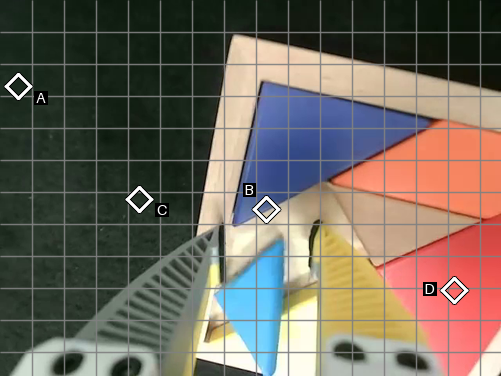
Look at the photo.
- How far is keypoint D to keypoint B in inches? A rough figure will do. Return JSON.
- {"result_in": 3}
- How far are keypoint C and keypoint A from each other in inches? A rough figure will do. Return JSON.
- {"result_in": 2}
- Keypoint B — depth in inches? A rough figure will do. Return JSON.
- {"result_in": 5}
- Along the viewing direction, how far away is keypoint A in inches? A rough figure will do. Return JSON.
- {"result_in": 5}
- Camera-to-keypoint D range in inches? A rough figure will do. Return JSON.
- {"result_in": 5}
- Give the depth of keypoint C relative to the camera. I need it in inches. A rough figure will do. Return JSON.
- {"result_in": 5}
